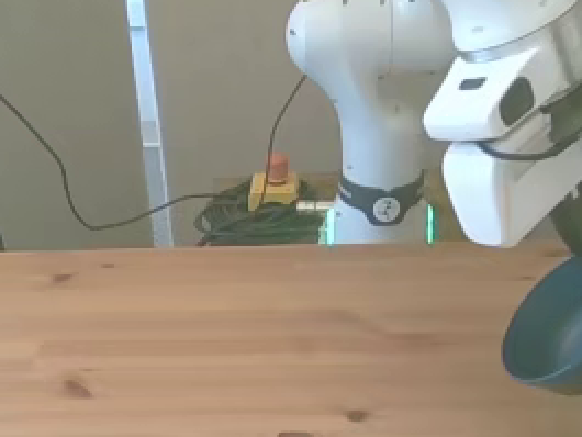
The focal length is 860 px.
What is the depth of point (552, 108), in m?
0.59
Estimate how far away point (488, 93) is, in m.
0.56
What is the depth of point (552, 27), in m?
0.56
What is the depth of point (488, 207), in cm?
58.2
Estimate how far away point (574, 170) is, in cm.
62.3
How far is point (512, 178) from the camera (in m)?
0.59
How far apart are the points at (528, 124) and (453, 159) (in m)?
0.05
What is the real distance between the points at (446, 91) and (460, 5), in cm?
5.7
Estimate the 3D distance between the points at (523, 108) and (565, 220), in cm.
12.3
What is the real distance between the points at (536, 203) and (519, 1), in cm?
13.8
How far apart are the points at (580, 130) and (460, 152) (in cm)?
10.3
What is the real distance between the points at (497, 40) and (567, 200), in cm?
14.0
